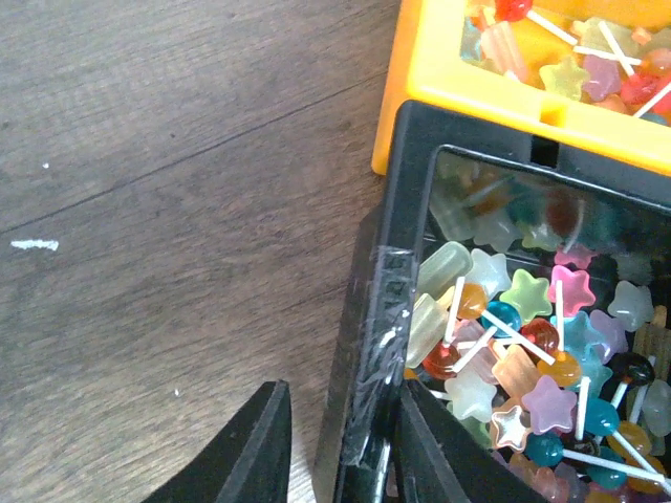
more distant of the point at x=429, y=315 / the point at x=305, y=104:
the point at x=305, y=104
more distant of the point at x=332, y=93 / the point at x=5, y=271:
the point at x=332, y=93
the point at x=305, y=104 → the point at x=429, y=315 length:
3.9 inches
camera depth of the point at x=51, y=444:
5.4 inches
